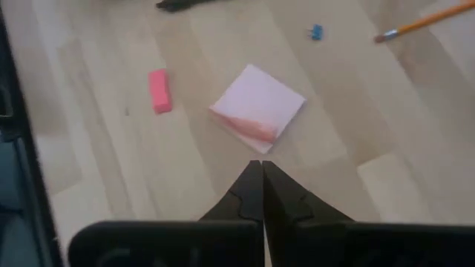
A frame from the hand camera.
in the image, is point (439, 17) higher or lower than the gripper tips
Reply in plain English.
In the image, point (439, 17) appears higher than the gripper tips.
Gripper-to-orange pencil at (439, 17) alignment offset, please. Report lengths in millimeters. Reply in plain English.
208 mm to the right and 82 mm up, then it's aligned.
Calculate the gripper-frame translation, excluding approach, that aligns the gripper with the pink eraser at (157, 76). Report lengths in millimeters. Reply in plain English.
I'd say 103 mm to the left and 19 mm up.
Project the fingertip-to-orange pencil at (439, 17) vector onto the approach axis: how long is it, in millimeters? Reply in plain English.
190 mm forward.
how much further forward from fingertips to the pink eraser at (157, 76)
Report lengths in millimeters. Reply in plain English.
Roughly 191 mm.
